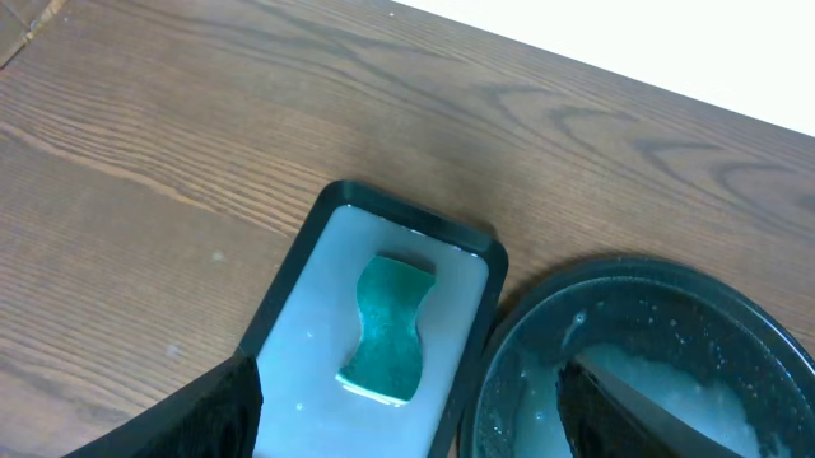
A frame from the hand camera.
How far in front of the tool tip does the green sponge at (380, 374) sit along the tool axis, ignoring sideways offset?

Around 7.3 in forward.

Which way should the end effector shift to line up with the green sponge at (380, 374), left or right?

Confirmed: left.

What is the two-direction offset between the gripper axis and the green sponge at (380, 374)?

Move 1.0 in left and 7.4 in down.

